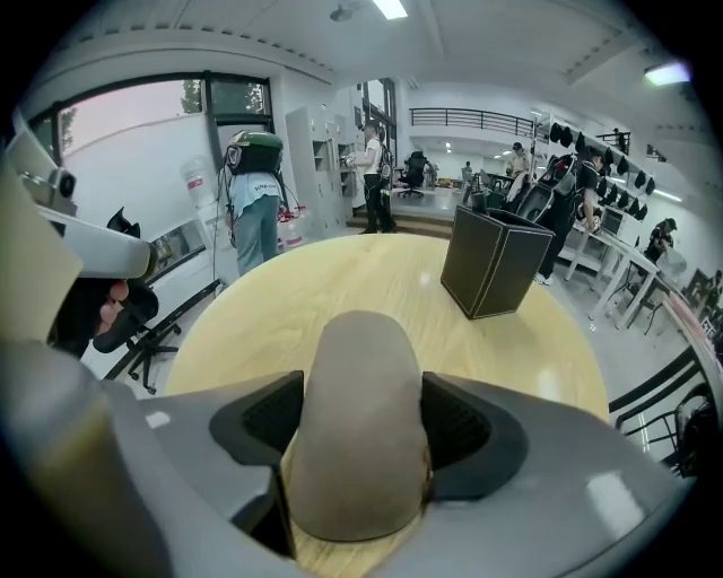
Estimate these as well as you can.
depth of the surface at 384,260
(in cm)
31.9 centimeters
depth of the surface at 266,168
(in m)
0.907 meters
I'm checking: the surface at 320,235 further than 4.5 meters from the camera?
no
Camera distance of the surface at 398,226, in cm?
253.8 centimeters
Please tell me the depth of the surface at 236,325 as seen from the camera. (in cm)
19.9 centimeters
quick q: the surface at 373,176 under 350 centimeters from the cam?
yes
